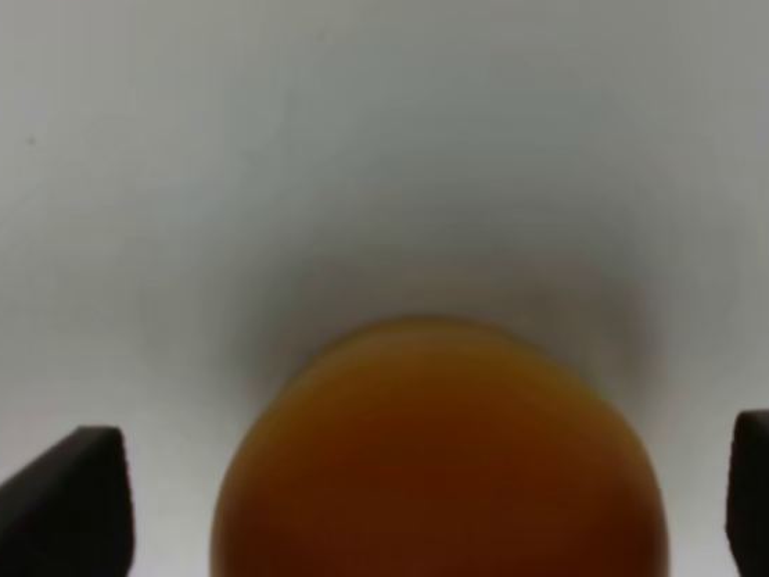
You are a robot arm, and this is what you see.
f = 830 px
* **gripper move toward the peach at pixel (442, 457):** Right 0 cm, then up 1 cm, then back 1 cm.
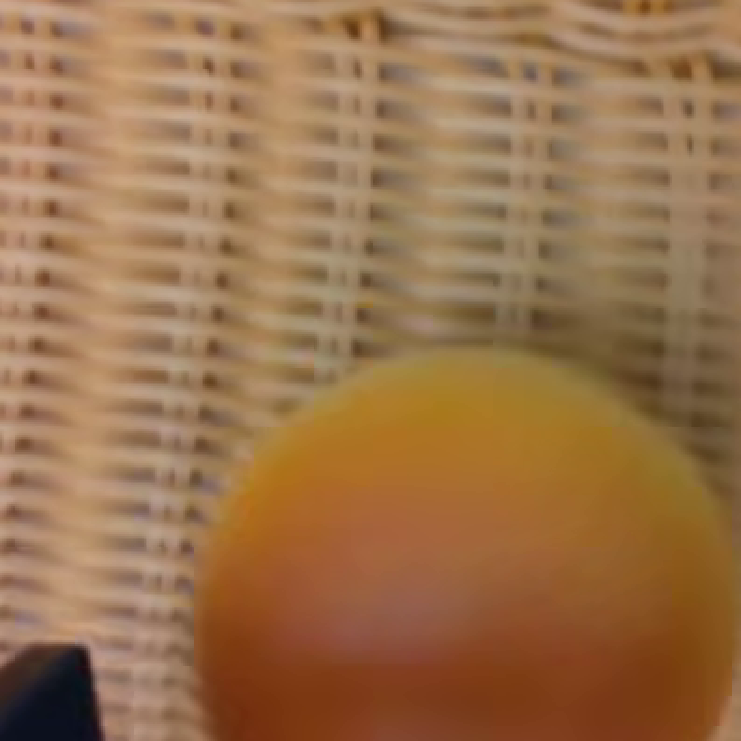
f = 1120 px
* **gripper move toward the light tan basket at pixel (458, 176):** Left 1 cm, then up 4 cm, then forward 7 cm.
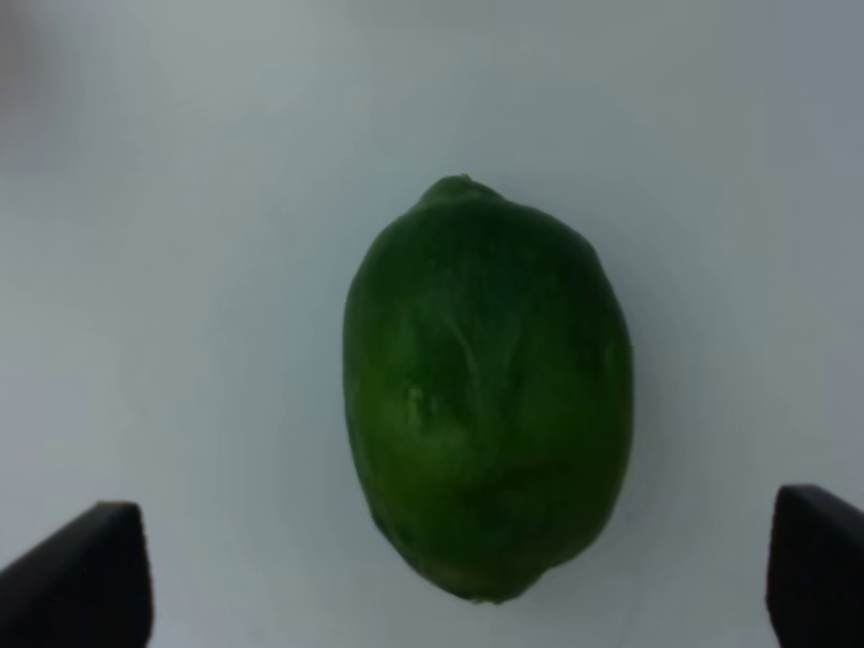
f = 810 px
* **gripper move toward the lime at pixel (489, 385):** Right 1 cm, then up 1 cm, then forward 3 cm.
